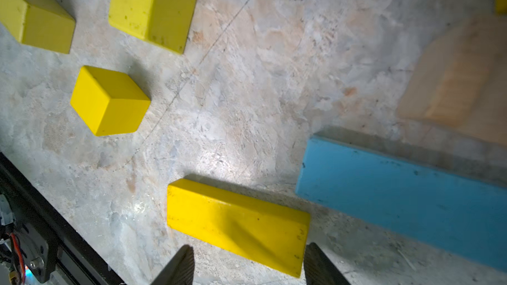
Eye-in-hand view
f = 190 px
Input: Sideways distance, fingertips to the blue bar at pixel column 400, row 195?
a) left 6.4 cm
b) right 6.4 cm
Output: b)
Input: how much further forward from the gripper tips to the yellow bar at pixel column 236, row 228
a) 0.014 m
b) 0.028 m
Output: a)
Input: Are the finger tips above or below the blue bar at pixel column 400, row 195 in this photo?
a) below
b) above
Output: a)
